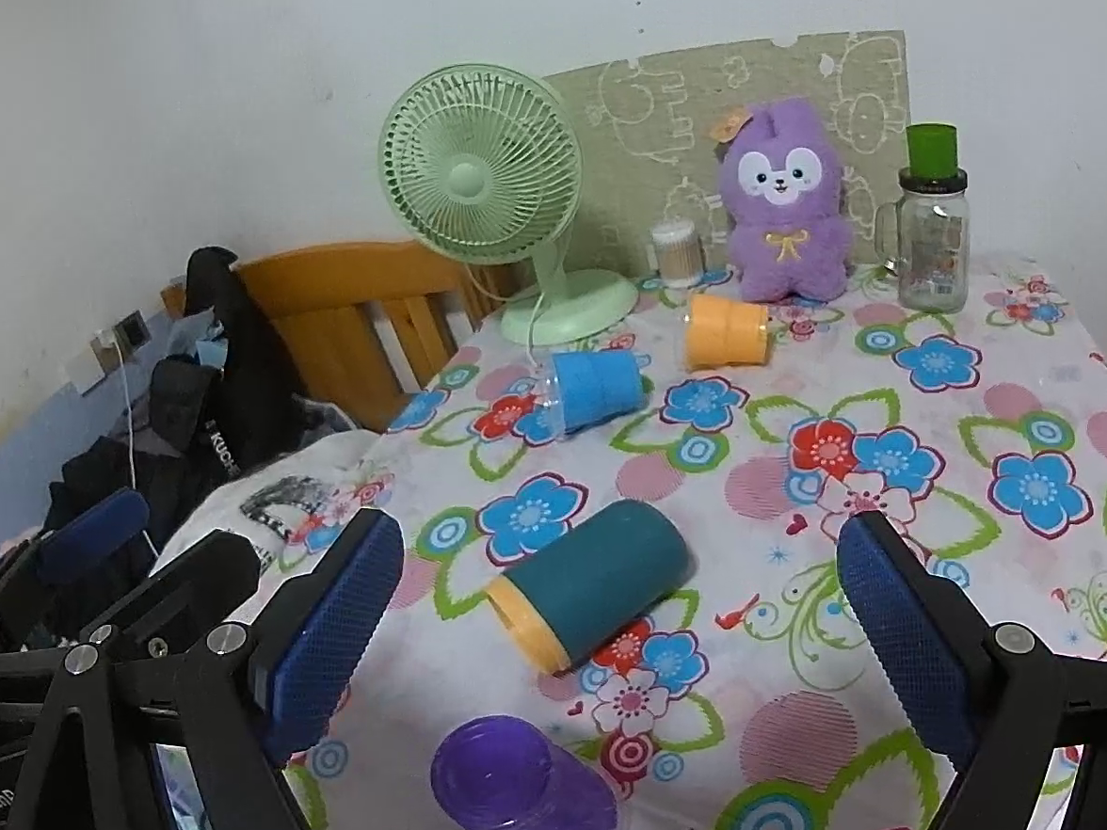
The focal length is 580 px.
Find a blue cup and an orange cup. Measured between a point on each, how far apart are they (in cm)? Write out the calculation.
Blue cup: at (588, 386), depth ≈ 47.3 cm
Orange cup: at (725, 330), depth ≈ 50.5 cm
Difference in the image plane ≈ 12.7 cm
Depth difference = 50.5 - 47.3 = 3.2 cm
Straight-line distance = √(difference in the image plane² + depth difference²) = √(12.7² + 3.2²) = 13.1 cm
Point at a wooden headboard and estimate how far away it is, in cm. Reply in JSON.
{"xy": [317, 293], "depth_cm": 91.5}
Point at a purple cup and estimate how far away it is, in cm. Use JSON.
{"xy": [531, 802], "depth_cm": 16.3}
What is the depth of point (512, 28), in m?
0.64
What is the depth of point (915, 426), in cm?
40.3
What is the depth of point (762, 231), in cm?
59.8
